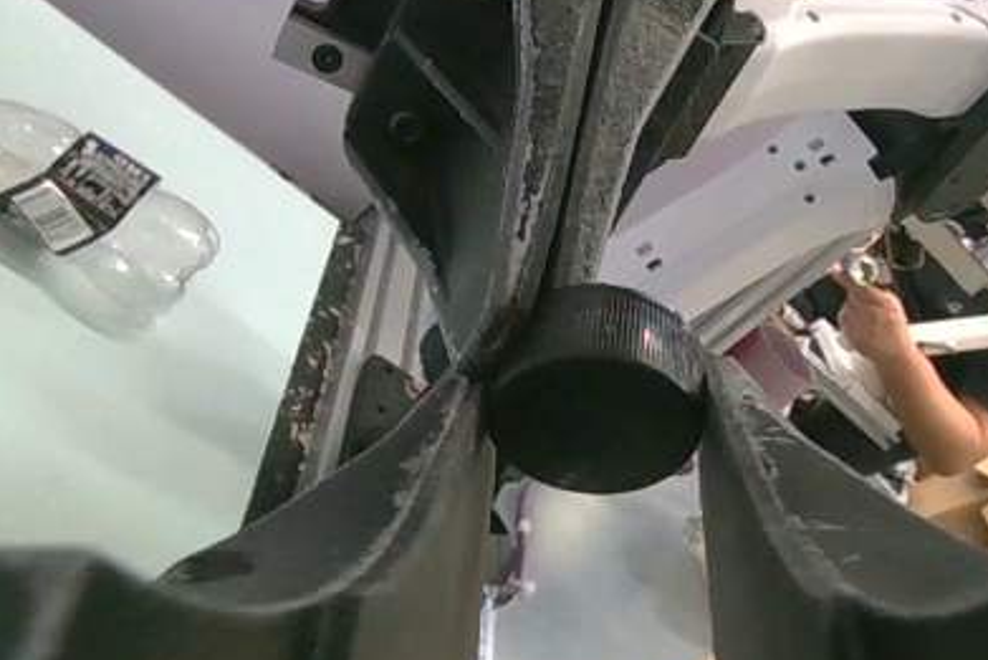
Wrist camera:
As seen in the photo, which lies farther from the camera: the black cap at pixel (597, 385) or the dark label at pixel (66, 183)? the dark label
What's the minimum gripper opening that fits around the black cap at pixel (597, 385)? ~1.1 in
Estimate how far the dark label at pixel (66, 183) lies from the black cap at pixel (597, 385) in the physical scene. ~17.2 in
